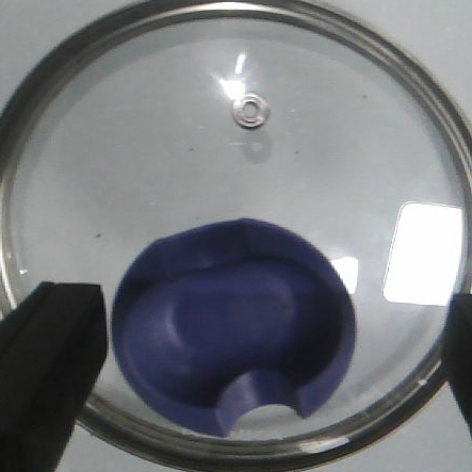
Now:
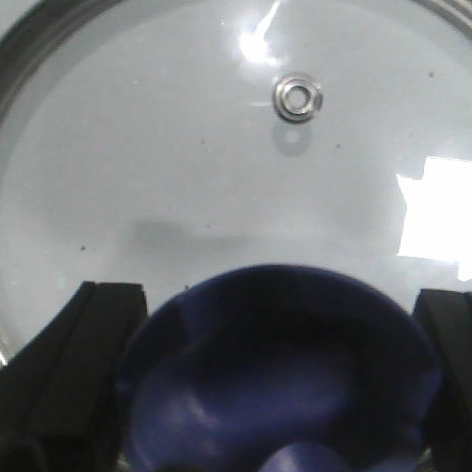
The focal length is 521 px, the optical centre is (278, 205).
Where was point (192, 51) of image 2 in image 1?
[175, 79]
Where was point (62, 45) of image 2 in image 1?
[78, 75]
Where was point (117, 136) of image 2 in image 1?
[118, 144]
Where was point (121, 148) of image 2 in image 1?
[121, 153]
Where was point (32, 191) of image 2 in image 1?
[52, 187]
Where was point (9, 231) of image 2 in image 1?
[33, 219]
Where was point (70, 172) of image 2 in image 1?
[82, 172]
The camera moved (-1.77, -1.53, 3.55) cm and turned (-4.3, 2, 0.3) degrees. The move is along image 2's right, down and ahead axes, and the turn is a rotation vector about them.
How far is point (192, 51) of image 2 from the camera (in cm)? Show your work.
Same point in image 1: (175, 79)
Lens distortion: small
Without the rotation = (175, 79) rotated by (4.3, -2, -0.3) degrees = (153, 36)
Disparity in x = 153 - 192 = -39 px
Pixels from centre = 153 - 278 = -125 px
Depth = (focal length * move right - pixels from centre * move ahead) / disparity = (521 * (-1.77) - (-125) * 3.55) / (-39) = (-922.17 - (-443.75)) / (-39) = -478.42 / (-39) = 12.3 cm
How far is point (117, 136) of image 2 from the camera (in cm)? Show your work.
Same point in image 1: (118, 144)
Lens distortion: small
Without the rotation = (118, 144) rotated by (4.3, -2, -0.3) degrees = (95, 104)
Disparity in y = 104 - 136 = -32 px
Pixels from centre = 104 - 205 = -101 px
Depth = (focal length * move down - pixels from centre * move ahead) / disparity = (521 * (-1.53) - (-101) * 3.55) / (-32) = (-797.13 - (-358.55)) / (-32) = -438.58 / (-32) = 13.7 cm
